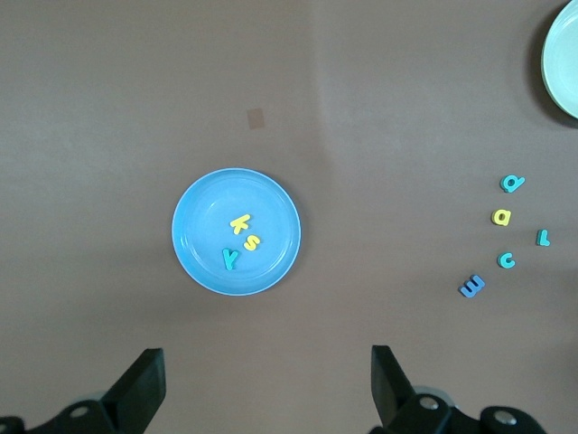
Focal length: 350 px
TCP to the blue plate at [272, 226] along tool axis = 394 millimetres.
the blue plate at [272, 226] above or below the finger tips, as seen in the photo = Above.
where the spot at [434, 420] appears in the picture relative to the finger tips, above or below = Below.
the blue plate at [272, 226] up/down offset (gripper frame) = Up by 19 millimetres.
